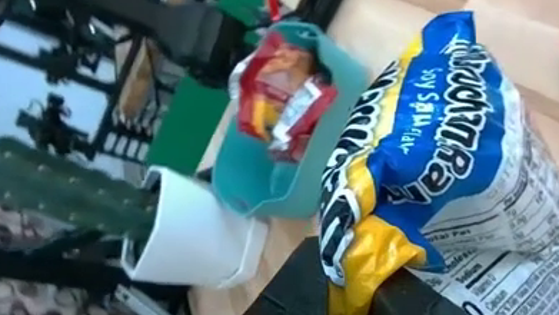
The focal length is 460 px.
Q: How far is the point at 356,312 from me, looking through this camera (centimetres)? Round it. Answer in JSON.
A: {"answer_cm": 8}
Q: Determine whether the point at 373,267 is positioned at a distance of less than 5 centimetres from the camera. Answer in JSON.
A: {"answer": false}
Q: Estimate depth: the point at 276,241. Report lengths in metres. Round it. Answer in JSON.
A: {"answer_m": 0.55}
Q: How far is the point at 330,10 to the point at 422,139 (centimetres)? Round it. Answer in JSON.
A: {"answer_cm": 53}
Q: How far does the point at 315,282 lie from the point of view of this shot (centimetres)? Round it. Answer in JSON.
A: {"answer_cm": 8}
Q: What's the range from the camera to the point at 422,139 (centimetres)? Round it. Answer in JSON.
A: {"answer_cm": 10}
